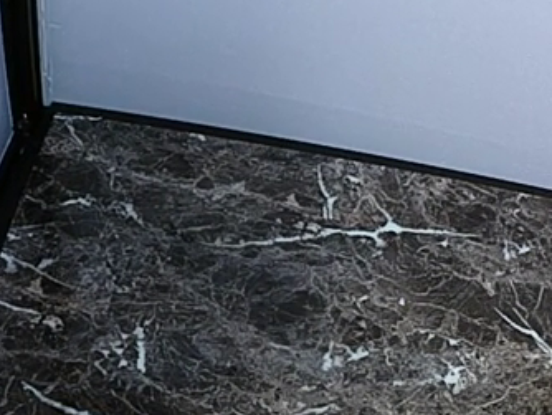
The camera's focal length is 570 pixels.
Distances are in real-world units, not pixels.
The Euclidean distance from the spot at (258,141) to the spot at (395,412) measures 0.307 m.
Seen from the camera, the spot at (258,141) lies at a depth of 0.594 m.
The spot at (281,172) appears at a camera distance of 0.571 m.
